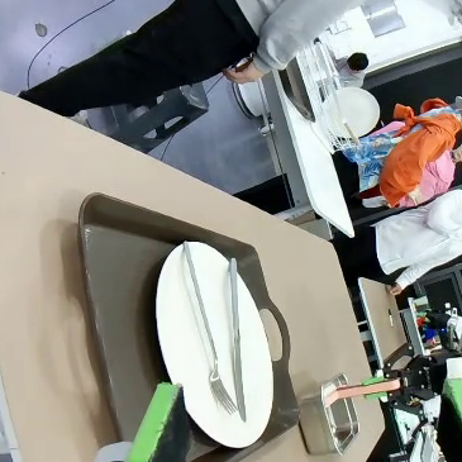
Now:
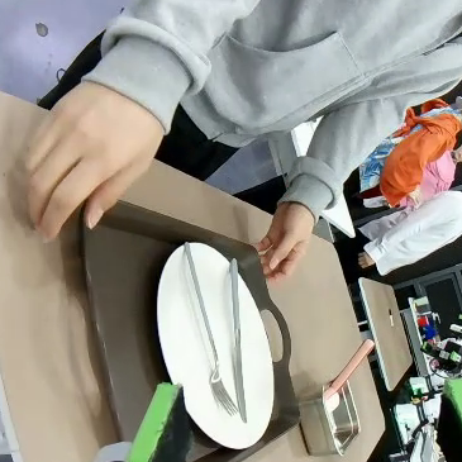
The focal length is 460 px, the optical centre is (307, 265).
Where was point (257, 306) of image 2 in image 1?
[256, 306]
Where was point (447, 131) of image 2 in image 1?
[446, 130]
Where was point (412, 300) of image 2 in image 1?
[411, 300]
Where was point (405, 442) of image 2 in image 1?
[405, 442]
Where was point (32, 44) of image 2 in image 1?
[31, 44]
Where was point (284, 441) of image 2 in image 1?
[283, 440]
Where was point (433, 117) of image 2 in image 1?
[432, 116]
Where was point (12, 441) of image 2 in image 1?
[11, 440]
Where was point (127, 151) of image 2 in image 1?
moved
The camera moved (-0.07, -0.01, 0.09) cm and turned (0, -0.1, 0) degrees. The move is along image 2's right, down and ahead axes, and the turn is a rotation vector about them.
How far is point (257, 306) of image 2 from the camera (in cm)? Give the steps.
In image 1: (256, 306)
Lens distortion: small
With the camera's turn undone = (256, 306) rotated by (0, 0.1, 0) degrees = (257, 306)
Parallax in x = 257 - 257 = 0 px, too small to triangulate
Depth ≈ 69.4 cm
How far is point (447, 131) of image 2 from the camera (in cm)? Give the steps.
In image 1: (446, 130)
Lens distortion: too large to triangulate
Depth ≈ 205.4 cm
